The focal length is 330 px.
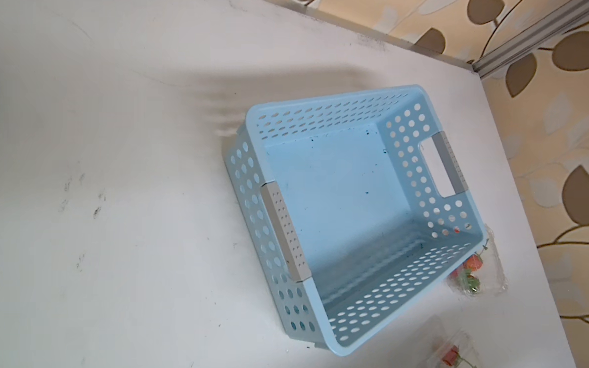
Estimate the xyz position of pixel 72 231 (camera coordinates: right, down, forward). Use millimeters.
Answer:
(-177, 36, 249)

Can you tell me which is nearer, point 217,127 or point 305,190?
point 217,127

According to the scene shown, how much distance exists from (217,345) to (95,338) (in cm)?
10.0

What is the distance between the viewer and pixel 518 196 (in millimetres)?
711

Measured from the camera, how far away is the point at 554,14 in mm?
705

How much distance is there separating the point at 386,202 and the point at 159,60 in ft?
1.087

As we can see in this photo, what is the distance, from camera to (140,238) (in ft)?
0.906

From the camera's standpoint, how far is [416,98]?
0.461 meters

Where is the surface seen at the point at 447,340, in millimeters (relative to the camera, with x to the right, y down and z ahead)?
(207, 201, 457)

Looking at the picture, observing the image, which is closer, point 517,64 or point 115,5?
point 115,5

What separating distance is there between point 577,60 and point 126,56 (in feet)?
2.696

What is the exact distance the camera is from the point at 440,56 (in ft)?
2.424

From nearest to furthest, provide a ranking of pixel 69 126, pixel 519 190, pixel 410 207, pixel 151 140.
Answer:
pixel 69 126, pixel 151 140, pixel 410 207, pixel 519 190

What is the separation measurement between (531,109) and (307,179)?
2.066 ft

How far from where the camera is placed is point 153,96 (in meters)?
0.325

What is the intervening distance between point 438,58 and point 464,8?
108 millimetres

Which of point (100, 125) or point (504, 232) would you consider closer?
point (100, 125)

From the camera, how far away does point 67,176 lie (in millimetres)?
259

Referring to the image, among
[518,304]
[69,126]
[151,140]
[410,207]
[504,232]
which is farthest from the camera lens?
[504,232]

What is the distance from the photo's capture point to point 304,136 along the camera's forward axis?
0.409 metres

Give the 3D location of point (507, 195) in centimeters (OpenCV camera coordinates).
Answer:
(41.6, 2.4, 68.4)

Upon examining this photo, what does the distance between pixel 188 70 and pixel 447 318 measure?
45.5 cm

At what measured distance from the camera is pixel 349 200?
1.414 ft
